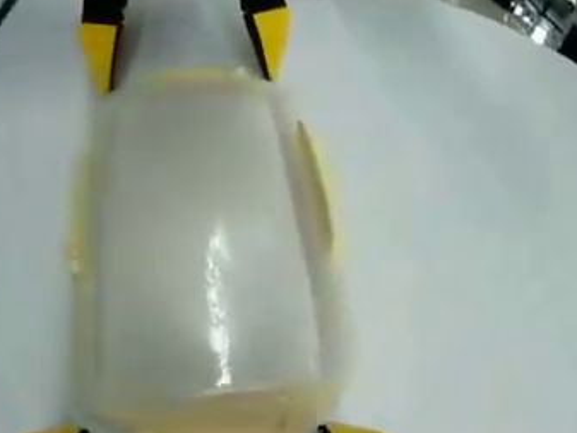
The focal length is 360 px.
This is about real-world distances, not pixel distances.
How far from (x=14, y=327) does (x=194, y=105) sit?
0.497ft

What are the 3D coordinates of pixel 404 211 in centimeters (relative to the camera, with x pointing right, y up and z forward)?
(6.3, 0.4, 18.8)

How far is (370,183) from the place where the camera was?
7.56 inches

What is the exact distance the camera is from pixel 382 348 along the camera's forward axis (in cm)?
14.7

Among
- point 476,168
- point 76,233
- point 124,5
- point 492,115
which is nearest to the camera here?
point 76,233

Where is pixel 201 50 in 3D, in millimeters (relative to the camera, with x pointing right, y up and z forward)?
(-54, 117, 227)

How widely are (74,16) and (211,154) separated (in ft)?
0.689

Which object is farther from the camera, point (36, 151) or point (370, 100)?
point (370, 100)

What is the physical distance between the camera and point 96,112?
7.17 inches

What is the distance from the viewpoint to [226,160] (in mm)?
180

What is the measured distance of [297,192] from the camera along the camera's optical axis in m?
0.178

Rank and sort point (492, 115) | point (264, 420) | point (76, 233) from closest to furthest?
1. point (264, 420)
2. point (76, 233)
3. point (492, 115)

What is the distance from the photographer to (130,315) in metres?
0.130

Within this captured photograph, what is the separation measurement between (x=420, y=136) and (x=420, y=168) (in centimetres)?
3.0

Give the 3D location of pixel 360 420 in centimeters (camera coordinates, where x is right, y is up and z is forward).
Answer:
(3.4, -8.1, 12.9)

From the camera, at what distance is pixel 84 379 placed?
113mm

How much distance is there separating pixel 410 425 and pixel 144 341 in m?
0.120

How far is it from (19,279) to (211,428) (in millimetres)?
106

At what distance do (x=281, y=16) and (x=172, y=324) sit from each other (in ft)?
0.567

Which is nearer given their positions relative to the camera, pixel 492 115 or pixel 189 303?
pixel 189 303

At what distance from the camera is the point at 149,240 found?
5.85 inches

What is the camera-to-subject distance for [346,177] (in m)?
0.191

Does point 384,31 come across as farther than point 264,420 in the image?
Yes
